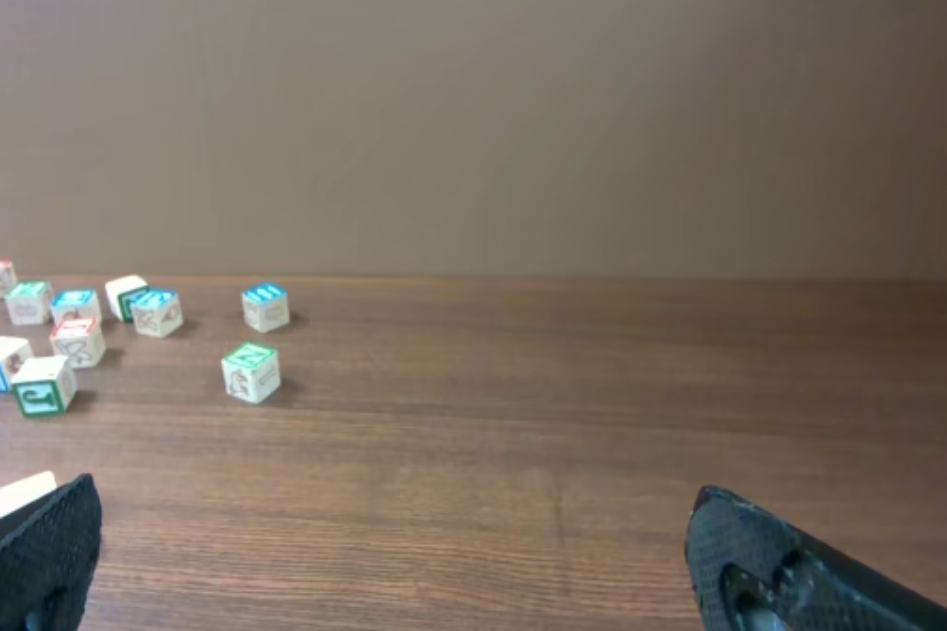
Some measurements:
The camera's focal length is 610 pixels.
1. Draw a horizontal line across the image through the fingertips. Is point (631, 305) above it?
yep
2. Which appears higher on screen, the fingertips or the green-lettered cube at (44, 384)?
the green-lettered cube at (44, 384)
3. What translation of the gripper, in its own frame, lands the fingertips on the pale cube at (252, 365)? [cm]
10.1 centimetres left; 15.2 centimetres down; 29.2 centimetres forward
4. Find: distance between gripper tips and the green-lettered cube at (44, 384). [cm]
40.4 centimetres
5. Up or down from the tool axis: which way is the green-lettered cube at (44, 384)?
down
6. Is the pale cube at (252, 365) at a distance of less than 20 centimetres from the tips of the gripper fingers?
nope
